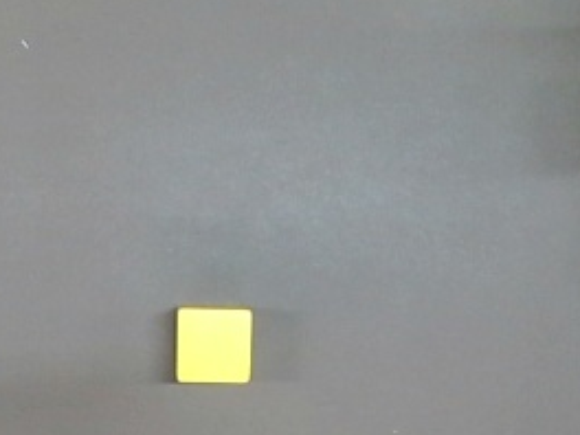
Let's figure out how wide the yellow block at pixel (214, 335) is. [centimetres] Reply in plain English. From the image, the width of the yellow block at pixel (214, 335) is estimated at 5.0 centimetres.
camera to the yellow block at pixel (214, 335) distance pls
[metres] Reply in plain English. From the lens, the yellow block at pixel (214, 335) is about 0.565 metres away.
